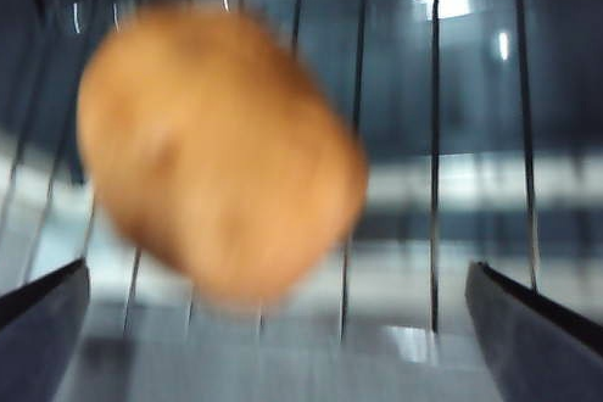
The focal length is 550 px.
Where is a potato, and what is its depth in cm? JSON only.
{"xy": [219, 151], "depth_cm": 10.2}
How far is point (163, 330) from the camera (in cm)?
25.3
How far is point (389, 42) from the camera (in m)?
0.230
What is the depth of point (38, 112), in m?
0.216
